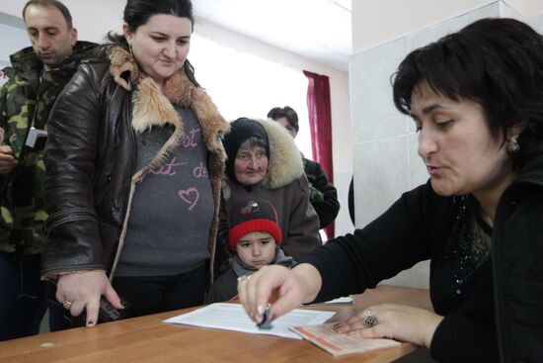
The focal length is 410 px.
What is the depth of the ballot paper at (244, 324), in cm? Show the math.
Opposite edges: (164, 322), (334, 312)
Physical size ≈ 38.5 cm
Size in pixels = √((334 - 164)² + (322 - 312)²) = 170 px
Distance = focal length × physical size / size in pixels = 410 × 38.5 / 170 = 92.9 cm
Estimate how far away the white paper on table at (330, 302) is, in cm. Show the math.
Opposite edges: (306, 304), (354, 300)
Physical size ≈ 13.1 cm
Size in pixels = √((354 - 306)² + (304 - 300)²) = 48 px
Distance = focal length × physical size / size in pixels = 410 × 13.1 / 48 = 111.9 cm
